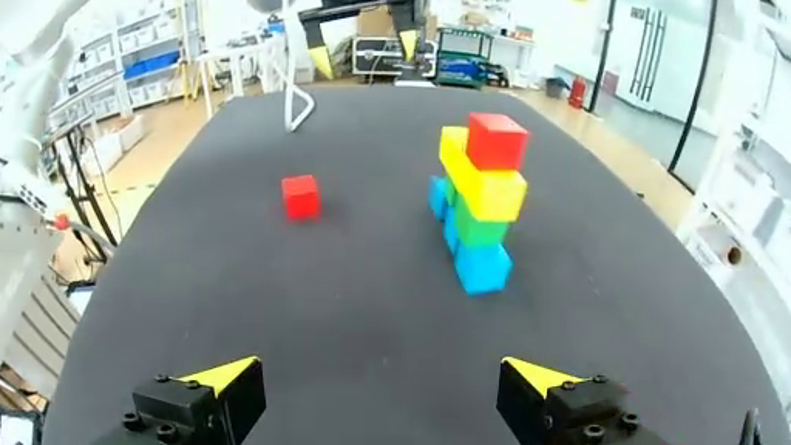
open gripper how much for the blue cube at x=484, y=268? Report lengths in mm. 41 mm
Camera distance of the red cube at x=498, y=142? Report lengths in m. 0.188 m
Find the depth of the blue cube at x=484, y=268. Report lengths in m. 0.226 m
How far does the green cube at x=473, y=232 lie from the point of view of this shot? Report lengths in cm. 22.2 cm
